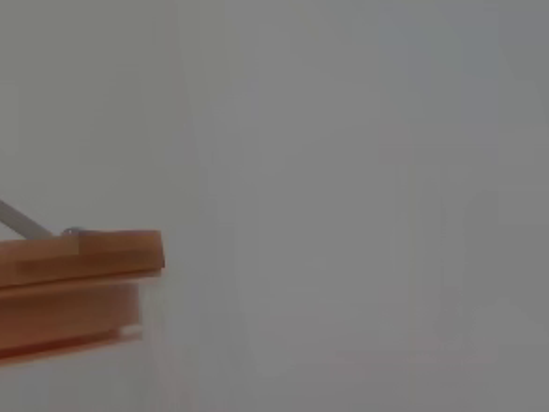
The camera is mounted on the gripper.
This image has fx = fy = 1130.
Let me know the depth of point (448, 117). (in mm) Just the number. 453
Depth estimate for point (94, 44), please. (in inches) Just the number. 19.6
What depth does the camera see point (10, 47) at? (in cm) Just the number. 50.9
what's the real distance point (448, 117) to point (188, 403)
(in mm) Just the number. 159
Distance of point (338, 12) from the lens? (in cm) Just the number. 46.9
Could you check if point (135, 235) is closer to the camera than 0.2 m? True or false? False.
